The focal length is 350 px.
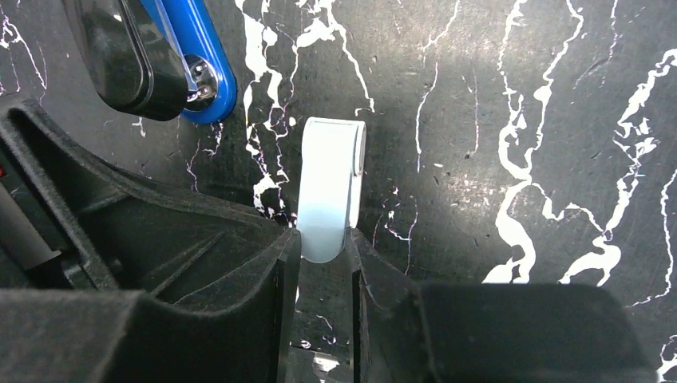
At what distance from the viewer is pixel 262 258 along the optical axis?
10.6 cm

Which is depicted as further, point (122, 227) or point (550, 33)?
point (550, 33)

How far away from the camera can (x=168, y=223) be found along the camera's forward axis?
0.446 feet

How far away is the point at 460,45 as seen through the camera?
16.1 centimetres

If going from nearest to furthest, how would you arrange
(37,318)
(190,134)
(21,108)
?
(37,318)
(21,108)
(190,134)

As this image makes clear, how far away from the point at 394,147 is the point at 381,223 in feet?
0.140

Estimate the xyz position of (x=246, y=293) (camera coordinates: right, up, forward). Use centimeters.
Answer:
(-2.1, -2.2, 7.9)

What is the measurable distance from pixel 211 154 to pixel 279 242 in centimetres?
9.9

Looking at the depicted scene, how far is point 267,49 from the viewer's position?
17.6cm

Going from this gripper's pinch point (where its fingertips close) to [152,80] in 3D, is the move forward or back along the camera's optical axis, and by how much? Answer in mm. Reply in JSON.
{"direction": "back", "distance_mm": 19}

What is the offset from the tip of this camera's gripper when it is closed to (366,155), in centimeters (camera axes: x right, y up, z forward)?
(2.2, 3.8, 3.3)

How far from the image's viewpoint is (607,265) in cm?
17.8

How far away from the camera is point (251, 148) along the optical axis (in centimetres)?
19.3

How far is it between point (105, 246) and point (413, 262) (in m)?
0.147

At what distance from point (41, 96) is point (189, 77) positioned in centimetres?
11.4

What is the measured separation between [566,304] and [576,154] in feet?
0.540

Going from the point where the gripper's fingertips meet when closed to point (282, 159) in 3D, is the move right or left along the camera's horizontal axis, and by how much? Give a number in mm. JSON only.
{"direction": "left", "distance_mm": 24}

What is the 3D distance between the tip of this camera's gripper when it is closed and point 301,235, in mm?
12

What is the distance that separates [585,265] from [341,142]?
145 millimetres

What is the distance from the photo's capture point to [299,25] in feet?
0.557

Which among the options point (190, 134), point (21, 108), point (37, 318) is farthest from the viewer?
point (190, 134)

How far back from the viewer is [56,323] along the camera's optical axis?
0.103ft

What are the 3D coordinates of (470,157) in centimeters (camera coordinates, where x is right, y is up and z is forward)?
(6.6, 1.9, 17.4)

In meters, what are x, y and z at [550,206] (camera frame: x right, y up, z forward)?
(0.107, -0.006, 0.174)

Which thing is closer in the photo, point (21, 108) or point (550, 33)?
point (21, 108)

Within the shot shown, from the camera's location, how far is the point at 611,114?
0.158 metres

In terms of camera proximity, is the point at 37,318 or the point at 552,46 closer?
the point at 37,318
